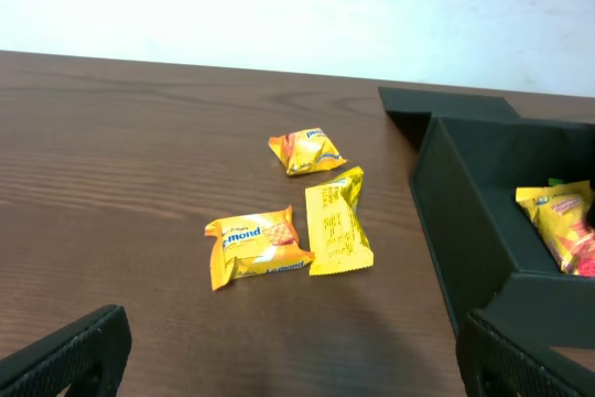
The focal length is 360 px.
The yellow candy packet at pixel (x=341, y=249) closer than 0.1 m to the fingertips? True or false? false
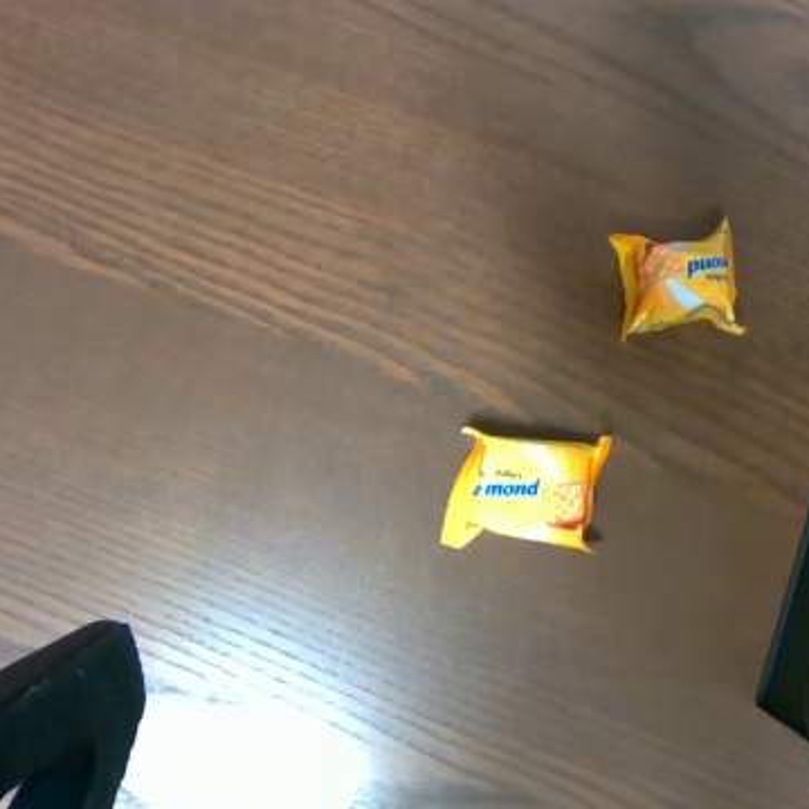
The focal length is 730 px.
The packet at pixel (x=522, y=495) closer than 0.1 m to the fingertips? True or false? false
